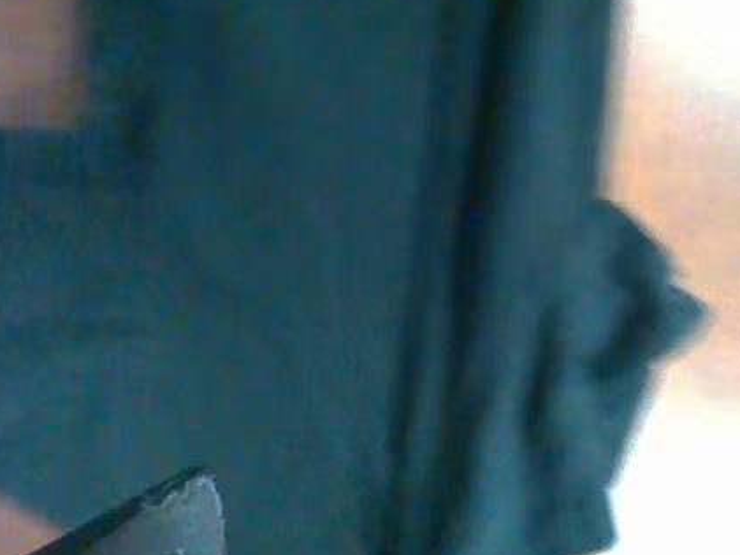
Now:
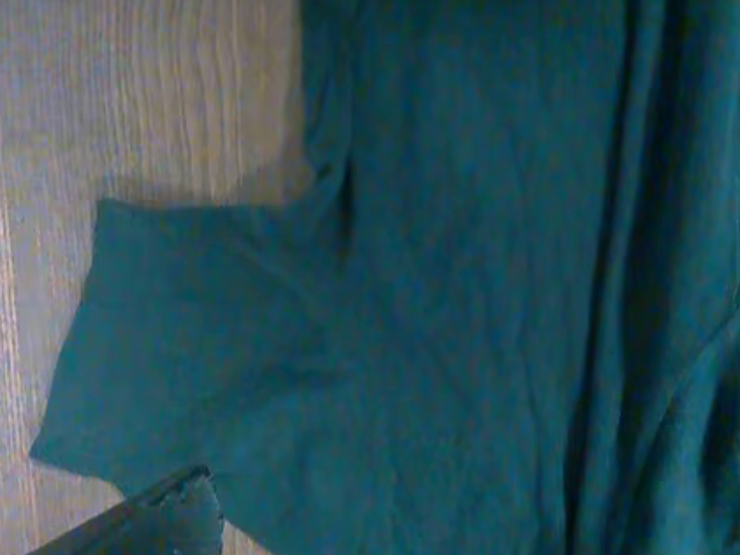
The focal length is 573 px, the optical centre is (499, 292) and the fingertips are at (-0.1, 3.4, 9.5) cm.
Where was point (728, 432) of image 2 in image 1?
[548, 383]
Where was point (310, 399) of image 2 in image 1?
[101, 356]
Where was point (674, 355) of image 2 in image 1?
[499, 311]
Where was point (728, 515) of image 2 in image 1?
[545, 460]
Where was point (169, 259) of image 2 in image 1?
out of view
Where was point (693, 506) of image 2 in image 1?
[517, 455]
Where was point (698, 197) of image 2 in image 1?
[524, 149]
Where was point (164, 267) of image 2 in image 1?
out of view
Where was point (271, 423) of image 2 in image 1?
[54, 383]
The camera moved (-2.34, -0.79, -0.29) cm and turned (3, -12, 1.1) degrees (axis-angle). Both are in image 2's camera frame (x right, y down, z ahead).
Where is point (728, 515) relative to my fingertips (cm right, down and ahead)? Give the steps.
Same point in image 1: (545, 460)
Lens distortion: small
Without the rotation = (545, 460) rotated by (-3, 12, -1.1) degrees = (675, 499)
Shift in x = 675 − 728 = -53 px
Pixels from centre = 675 − 499 = 176 px
Depth = (focal length × move right − pixels from centre × move ahead) ÷ shift = (573 × (-2.34) − 176 × (-0.29)) ÷ (-53) = (-1340.82 − (-51.04)) ÷ (-53) = -1289.78 ÷ (-53) = 24.3 cm
Right of the camera ≈ 9.8 cm
Down from the camera ≈ 9.6 cm
From the fingertips = (right, down, depth) − fingertips = (9.8, 9.6, 24.3) − (-0.1, 3.4, 9.5) = (9.9, 6.2, 14.8) cm
Would the fingertips close on that exact spot? no
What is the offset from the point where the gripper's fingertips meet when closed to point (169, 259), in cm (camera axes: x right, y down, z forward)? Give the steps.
Same point in image 1: out of view, so can't triangulate
Estimated depth ≈ 24.6 cm
Right of the camera ≈ -14.3 cm
Down from the camera ≈ -1.5 cm
From the fingertips = (right, down, depth) − fingertips = (-14.3, -1.5, 24.6) − (-0.1, 3.4, 9.5) = (-14.2, -4.9, 15.1) cm
Would the fingertips close on that exact spot? no
